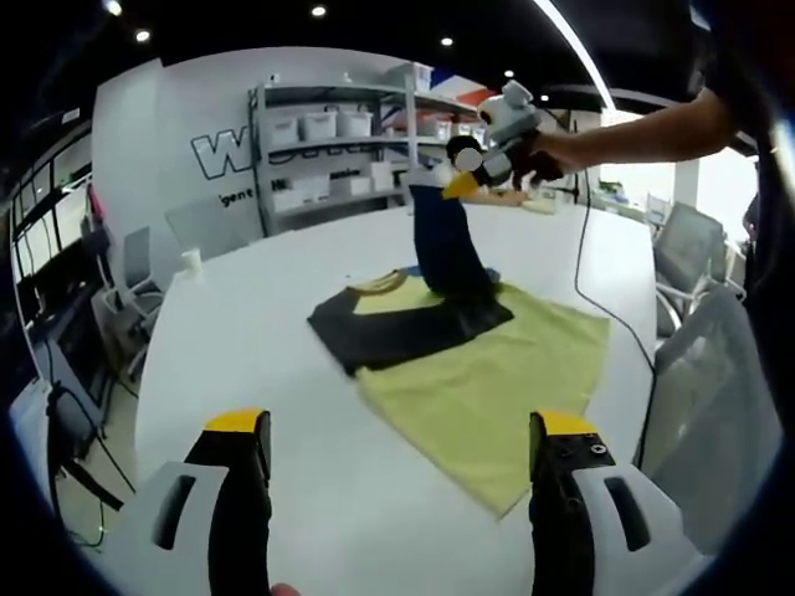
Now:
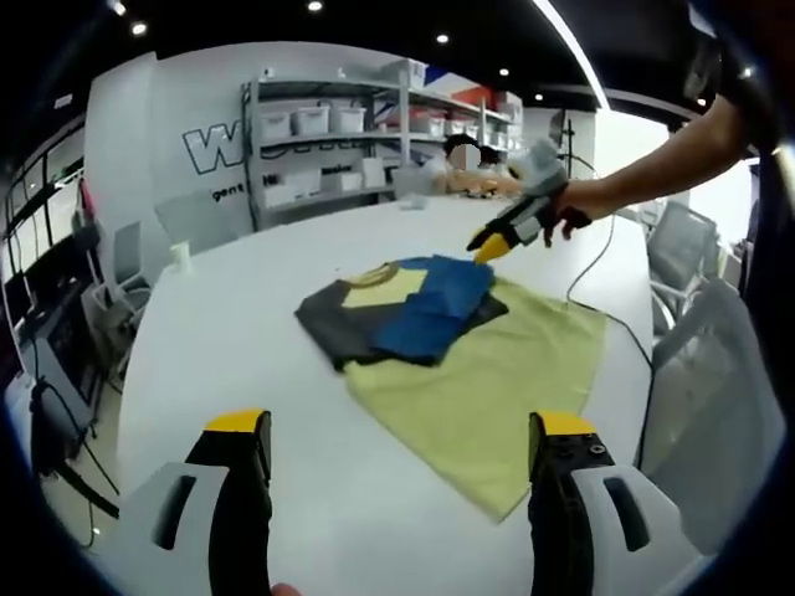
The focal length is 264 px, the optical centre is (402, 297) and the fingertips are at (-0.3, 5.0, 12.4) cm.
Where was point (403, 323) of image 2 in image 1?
[412, 329]
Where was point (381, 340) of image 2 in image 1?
[391, 346]
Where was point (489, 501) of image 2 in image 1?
[491, 501]
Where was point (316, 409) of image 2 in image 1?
[328, 412]
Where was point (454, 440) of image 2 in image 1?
[460, 442]
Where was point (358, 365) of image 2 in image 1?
[369, 371]
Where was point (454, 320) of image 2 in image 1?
[461, 327]
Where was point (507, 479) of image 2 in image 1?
[507, 478]
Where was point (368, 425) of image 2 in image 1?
[377, 428]
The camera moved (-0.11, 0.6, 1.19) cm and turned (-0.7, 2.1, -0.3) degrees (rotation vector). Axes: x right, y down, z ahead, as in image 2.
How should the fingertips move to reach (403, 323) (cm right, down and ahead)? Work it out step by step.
Match in image 1: (412, 329)
Lens distortion: small
With the camera's turn undone = (412, 329) rotated by (0.7, -2.1, 0.3) degrees = (402, 326)
Disparity in y = 326 − 323 = 3 px, too small to triangulate
Estimated depth ≈ 36.0 cm
Right of the camera = (x − centre x) × depth ÷ focal length = (403 − 402) × 36.0 ÷ 264 = 0.1 cm
Down from the camera = (y − centre y) × depth ÷ focal length = (323 − 297) × 36.0 ÷ 264 = 3.5 cm
From the fingertips = (right, down, depth) − fingertips = (0.1, 3.5, 36.0) − (-0.3, 5.0, 12.4) = (0.4, -1.5, 23.6) cm
Between the fingers? no
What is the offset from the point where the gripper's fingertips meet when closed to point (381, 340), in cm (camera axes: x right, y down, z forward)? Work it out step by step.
Match in image 1: (391, 346)
Lens distortion: small
With the camera's turn undone = (391, 346) rotated by (0.7, -2.1, 0.3) degrees = (381, 343)
Disparity in y = 343 − 340 = 3 px, too small to triangulate
Estimated depth ≈ 32.7 cm
Right of the camera = (x − centre x) × depth ÷ focal length = (381 − 402) × 32.7 ÷ 264 = -2.6 cm
Down from the camera = (y − centre y) × depth ÷ focal length = (340 − 297) × 32.7 ÷ 264 = 5.3 cm
From the fingertips = (right, down, depth) − fingertips = (-2.6, 5.3, 32.7) − (-0.3, 5.0, 12.4) = (-2.3, 0.3, 20.3) cm
Between the fingers? no
